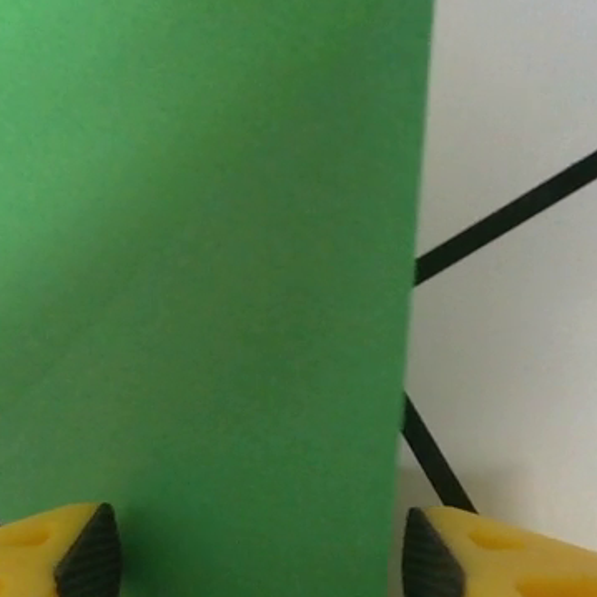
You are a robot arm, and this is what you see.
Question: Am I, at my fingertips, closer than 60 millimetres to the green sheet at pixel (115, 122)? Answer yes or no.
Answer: no

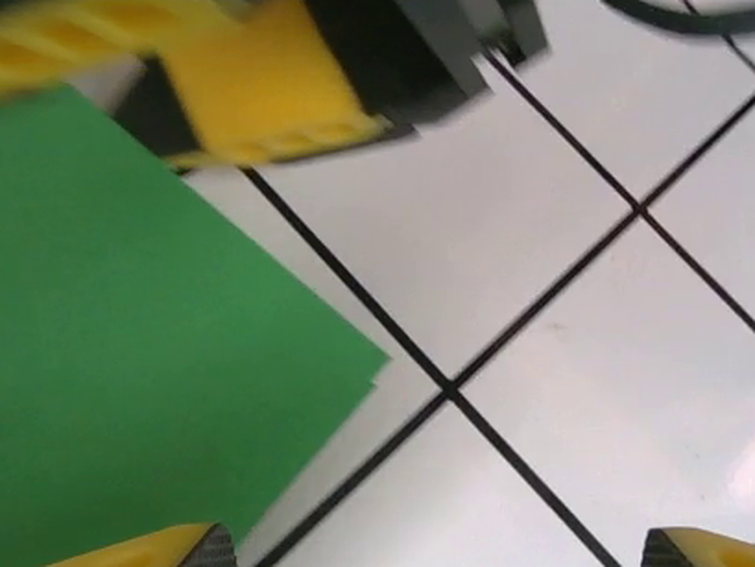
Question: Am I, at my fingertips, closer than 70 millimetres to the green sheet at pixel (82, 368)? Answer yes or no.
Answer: no

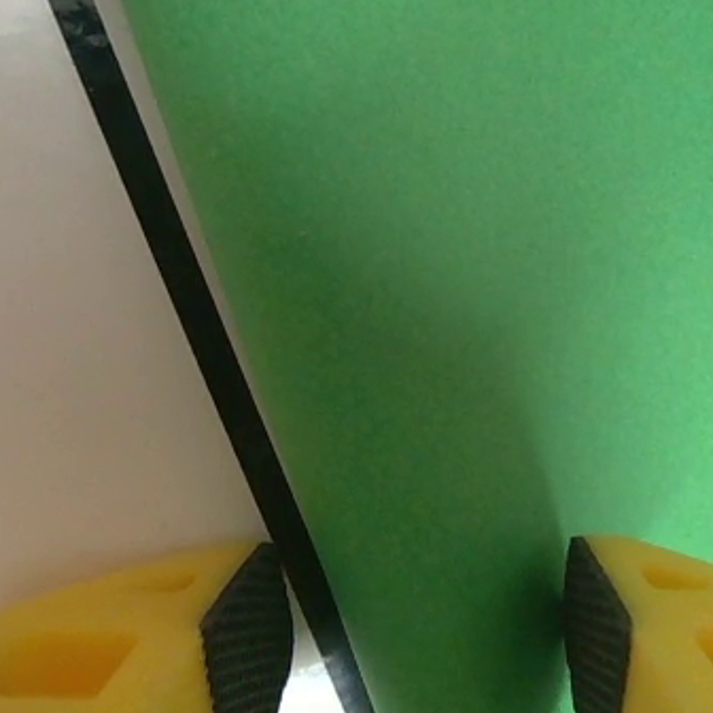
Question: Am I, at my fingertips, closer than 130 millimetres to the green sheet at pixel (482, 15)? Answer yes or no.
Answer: yes

